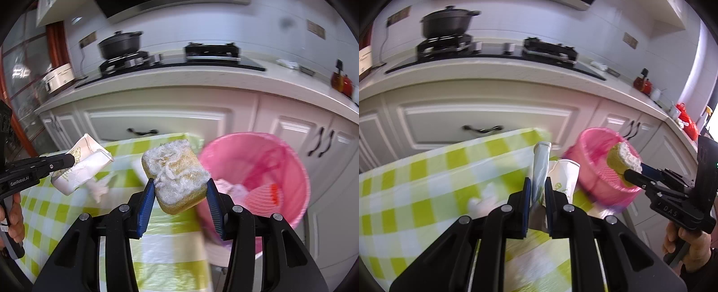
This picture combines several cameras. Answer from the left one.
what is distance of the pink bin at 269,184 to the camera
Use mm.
Looks like 271 millimetres.
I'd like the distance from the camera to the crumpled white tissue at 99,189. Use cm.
About 27.0 centimetres from the camera.
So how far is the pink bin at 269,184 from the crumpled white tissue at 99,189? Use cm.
40.0 centimetres or so.
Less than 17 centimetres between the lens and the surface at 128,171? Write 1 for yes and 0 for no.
0
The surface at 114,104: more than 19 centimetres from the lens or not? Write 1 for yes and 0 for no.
1
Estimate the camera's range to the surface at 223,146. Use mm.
Estimated at 309 millimetres.
